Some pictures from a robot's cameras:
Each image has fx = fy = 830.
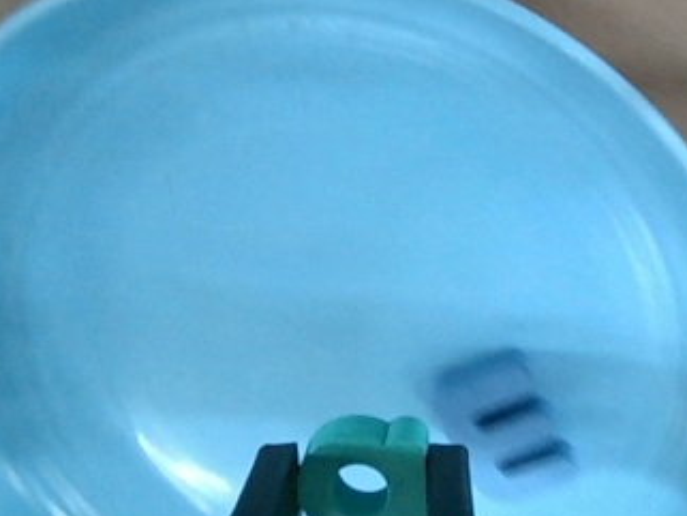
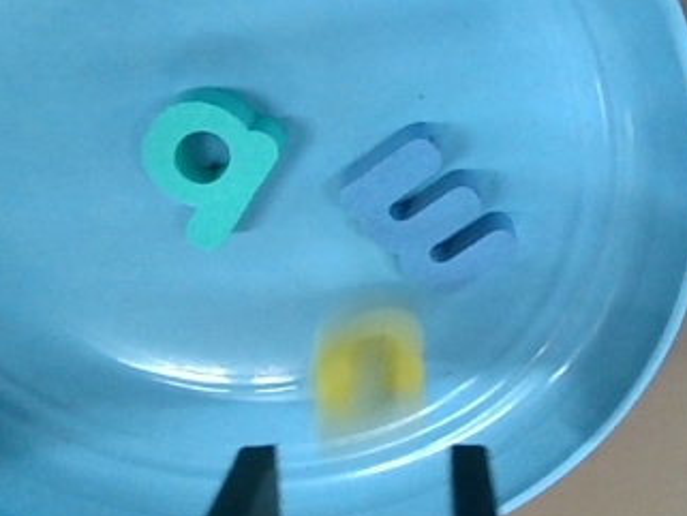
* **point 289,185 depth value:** 17 cm.
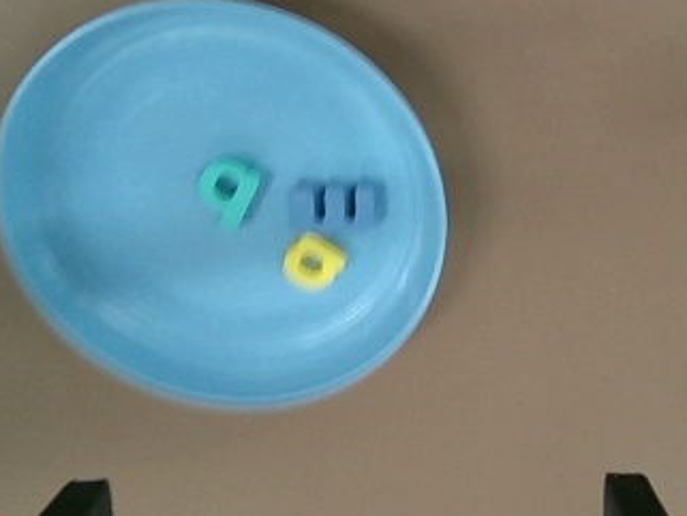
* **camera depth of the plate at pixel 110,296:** 41 cm.
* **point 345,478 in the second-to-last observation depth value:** 21 cm.
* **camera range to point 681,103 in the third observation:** 34 cm.
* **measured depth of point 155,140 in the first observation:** 19 cm.
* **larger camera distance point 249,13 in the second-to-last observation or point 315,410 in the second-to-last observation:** Point 315,410 in the second-to-last observation.
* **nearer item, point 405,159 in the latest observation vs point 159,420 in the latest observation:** Point 405,159 in the latest observation.
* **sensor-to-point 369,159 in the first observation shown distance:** 18 cm.
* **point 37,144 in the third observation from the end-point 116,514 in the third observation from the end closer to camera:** Point 37,144 in the third observation from the end.
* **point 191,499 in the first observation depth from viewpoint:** 23 cm.
